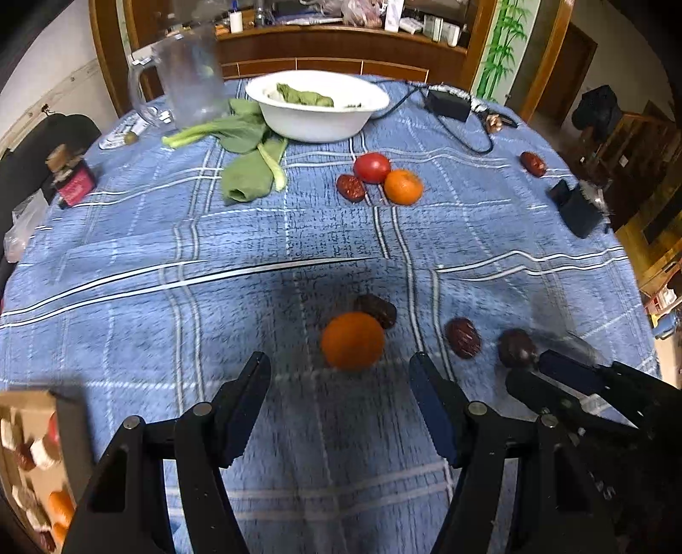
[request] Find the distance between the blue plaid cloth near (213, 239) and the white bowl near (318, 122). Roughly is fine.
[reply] 0.14 m
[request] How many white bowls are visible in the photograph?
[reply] There is one white bowl visible.
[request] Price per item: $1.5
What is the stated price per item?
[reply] The stated price per item is $1.5.
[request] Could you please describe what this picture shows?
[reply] The picture shows a black gripper over a table covered with a blue plaid cloth, on which small orange and red round items, dark brown wrinkled fruits, leafy greens and a white bowl are placed.
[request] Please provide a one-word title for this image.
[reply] Produce
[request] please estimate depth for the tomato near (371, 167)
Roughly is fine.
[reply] 0.21 m
